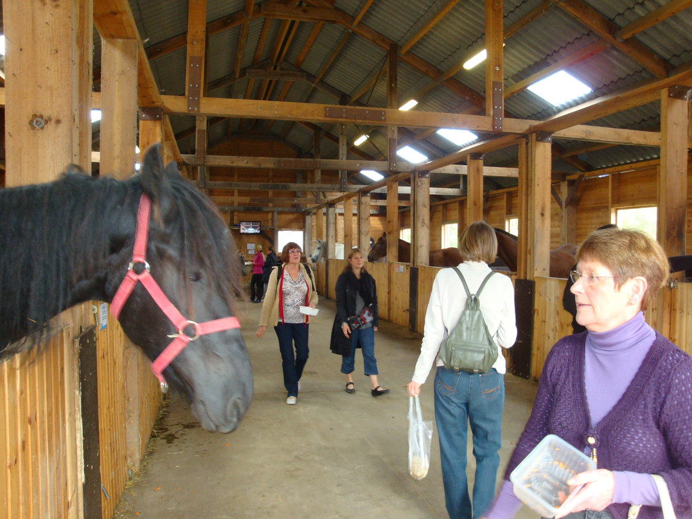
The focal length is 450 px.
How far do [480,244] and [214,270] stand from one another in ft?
5.18

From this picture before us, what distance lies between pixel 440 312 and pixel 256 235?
18.3m

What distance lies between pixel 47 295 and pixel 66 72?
0.84 meters

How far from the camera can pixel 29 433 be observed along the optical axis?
1207 millimetres

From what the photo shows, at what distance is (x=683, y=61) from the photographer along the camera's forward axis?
245 inches

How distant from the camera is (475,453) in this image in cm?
227

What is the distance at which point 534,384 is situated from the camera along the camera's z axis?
4.73m

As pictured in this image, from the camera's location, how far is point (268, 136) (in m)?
19.1

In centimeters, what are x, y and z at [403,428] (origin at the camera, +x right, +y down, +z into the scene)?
(47, 140, 369)

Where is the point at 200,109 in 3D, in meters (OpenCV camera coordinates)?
(-1.37, -1.42, 4.21)

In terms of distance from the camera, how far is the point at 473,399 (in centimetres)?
216

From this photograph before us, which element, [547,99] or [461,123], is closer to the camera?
[461,123]

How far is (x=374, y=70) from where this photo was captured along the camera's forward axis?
35.1 ft

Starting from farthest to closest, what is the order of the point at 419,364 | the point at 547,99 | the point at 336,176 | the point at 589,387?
the point at 336,176, the point at 547,99, the point at 419,364, the point at 589,387

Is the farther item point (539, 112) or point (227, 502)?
point (539, 112)

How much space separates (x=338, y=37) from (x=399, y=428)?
9214 millimetres

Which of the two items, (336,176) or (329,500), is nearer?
(329,500)

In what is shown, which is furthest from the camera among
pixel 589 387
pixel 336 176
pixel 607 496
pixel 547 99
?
pixel 336 176

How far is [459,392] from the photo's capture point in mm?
2162

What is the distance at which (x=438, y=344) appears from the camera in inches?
88.9

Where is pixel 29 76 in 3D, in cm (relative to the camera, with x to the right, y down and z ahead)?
(-103, -60, 145)

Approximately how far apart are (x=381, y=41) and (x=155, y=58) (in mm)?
4465

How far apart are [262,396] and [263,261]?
8488 mm
